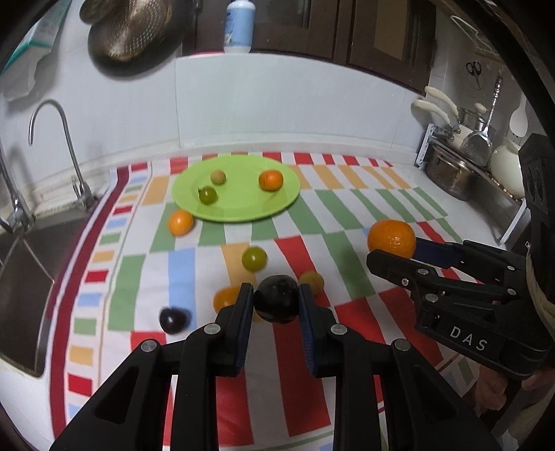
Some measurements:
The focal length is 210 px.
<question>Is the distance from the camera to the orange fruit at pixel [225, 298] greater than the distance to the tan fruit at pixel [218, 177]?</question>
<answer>no</answer>
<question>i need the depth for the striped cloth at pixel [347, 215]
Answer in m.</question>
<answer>The camera is 0.332m from the striped cloth at pixel [347, 215].</answer>
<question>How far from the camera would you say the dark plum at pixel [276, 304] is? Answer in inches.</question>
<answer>Maybe 4.3in.</answer>
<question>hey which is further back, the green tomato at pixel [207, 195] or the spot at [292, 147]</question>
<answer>The spot at [292, 147], it's more distant.</answer>
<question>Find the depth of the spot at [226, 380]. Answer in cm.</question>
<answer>The depth is 14.9cm.</answer>
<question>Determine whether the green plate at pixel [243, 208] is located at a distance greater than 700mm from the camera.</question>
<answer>no</answer>
